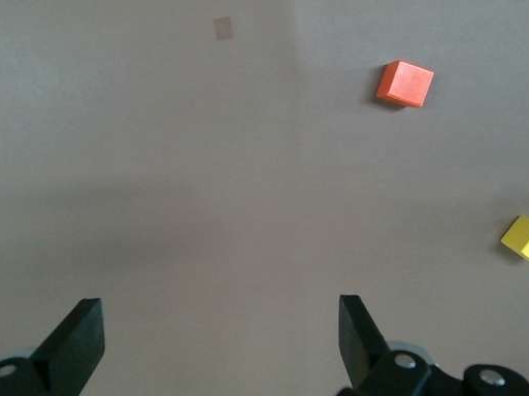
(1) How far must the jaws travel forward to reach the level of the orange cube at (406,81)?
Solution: 365 mm
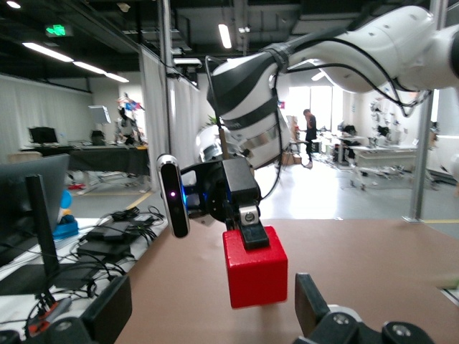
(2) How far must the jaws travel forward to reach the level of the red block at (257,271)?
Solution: 110 mm
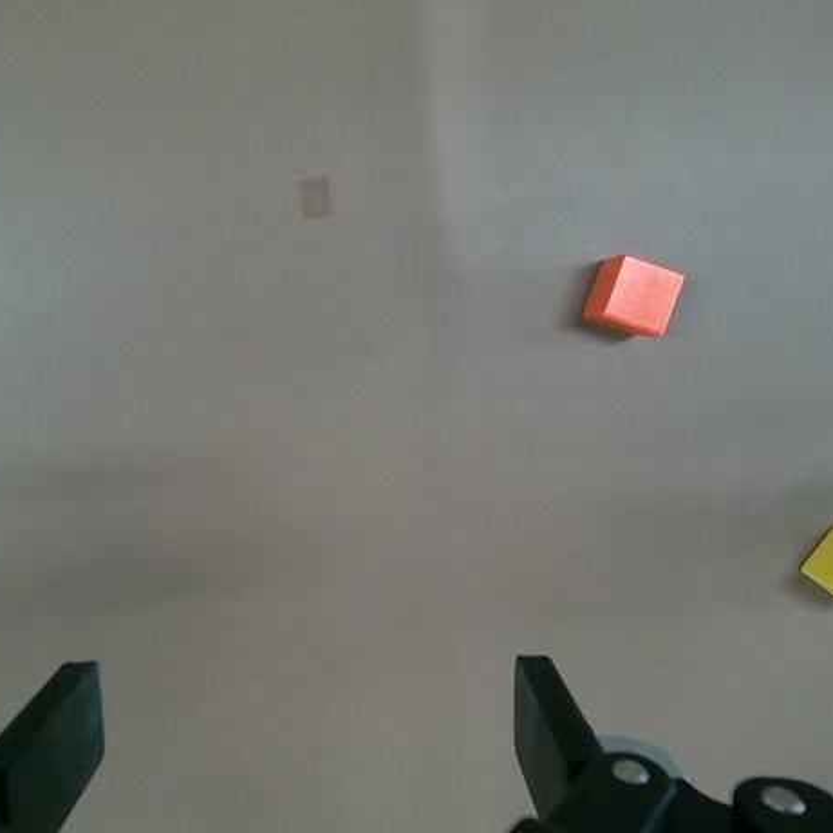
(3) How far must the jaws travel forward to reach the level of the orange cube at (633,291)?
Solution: 365 mm
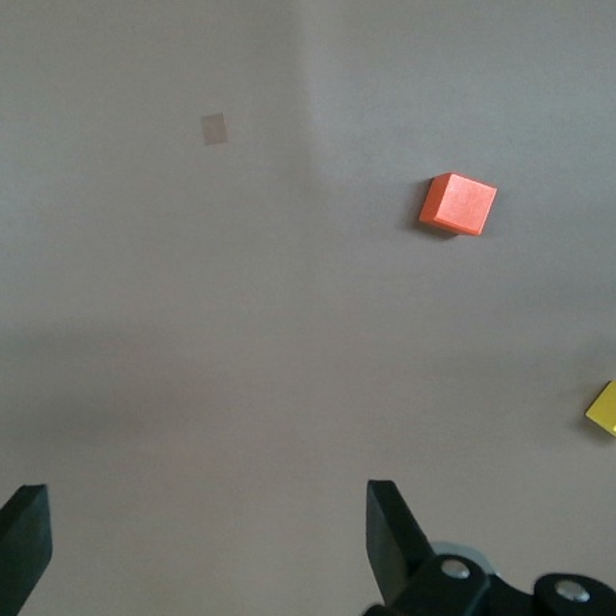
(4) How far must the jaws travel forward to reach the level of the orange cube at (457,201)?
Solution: 364 mm
